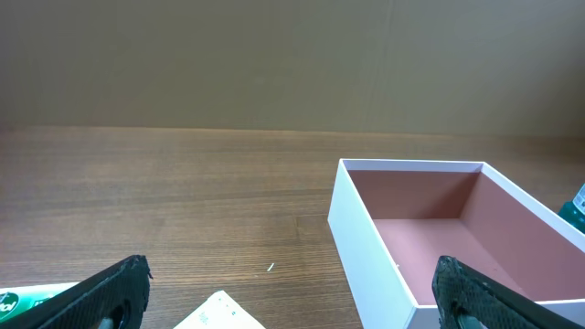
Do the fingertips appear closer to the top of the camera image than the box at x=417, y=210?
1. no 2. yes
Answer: 1
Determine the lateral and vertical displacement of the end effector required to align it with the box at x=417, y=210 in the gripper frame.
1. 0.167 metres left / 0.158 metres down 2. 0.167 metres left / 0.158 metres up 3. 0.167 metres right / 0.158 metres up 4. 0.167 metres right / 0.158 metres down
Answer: 4
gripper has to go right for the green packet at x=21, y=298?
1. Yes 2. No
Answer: 2
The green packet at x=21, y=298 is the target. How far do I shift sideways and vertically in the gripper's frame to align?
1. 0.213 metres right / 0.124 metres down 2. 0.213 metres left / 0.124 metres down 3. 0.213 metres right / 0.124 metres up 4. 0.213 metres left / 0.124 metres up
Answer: 2
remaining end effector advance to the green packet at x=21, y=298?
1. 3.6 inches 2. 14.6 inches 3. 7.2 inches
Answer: 1
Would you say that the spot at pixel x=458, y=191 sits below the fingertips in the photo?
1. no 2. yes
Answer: 1
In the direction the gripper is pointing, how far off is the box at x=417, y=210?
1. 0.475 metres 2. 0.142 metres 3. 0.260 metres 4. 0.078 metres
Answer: 3
